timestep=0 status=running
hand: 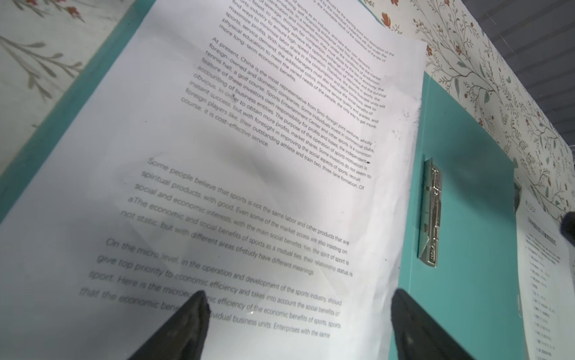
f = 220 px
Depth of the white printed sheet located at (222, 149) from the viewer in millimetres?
134 mm
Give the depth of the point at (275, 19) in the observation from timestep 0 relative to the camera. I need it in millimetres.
166 mm
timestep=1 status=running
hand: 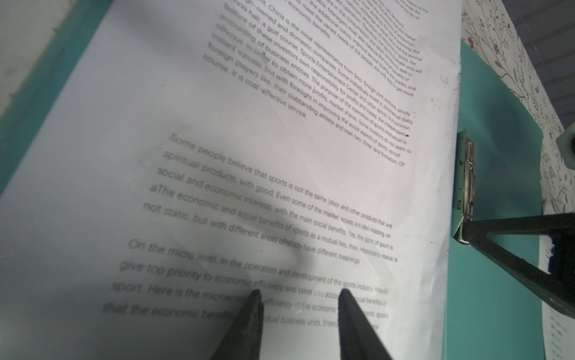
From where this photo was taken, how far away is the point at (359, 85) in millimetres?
145 mm
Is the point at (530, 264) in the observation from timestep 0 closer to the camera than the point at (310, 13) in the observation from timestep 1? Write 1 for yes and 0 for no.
0
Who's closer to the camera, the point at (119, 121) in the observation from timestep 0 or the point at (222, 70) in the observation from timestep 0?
The point at (119, 121) in the observation from timestep 0
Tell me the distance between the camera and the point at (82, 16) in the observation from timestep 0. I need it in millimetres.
113 mm
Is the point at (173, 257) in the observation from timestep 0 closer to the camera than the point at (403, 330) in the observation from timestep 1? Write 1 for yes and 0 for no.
1
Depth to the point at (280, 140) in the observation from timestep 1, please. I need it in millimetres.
112 mm
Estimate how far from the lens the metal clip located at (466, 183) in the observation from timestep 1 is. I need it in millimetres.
190 mm
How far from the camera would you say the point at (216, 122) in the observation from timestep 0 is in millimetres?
135 mm
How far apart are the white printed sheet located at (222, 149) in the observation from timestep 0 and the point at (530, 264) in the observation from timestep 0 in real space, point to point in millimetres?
471 mm
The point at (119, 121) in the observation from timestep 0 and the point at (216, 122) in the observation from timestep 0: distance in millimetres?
46 mm
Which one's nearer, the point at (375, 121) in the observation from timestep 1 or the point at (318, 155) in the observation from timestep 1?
The point at (318, 155) in the observation from timestep 1
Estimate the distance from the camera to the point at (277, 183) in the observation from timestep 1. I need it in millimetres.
110 mm
